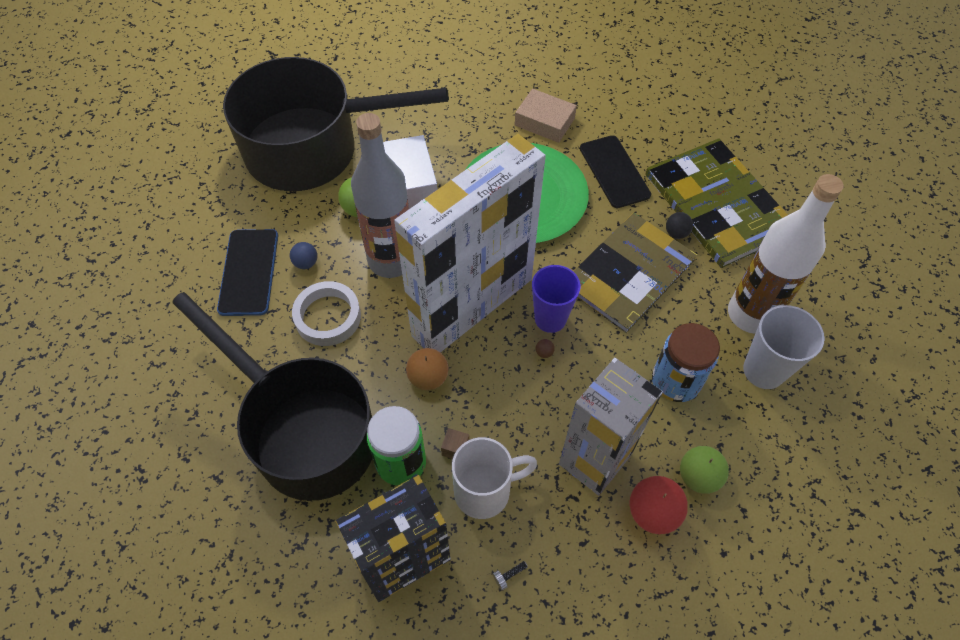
Of the two, the ball seen at (679, 225) and the cube seen at (453, 442), which one is farther back? Reply in plain English.
Answer: In terms of distance to the camera, between the ball seen at (679, 225) and the cube seen at (453, 442) the larger belongs to the ball.
From the camera, how far is the spot at (718, 114)? Reply in plain English.
Answer: The range from the camera to the spot at (718, 114) is 1.39 m.
Judging from the image, how far is the pot seen at (298, 114) from the spot at (775, 247)? Reply in plain English.
Answer: Going straight from the pot seen at (298, 114) to the spot at (775, 247) covers 0.85 m.
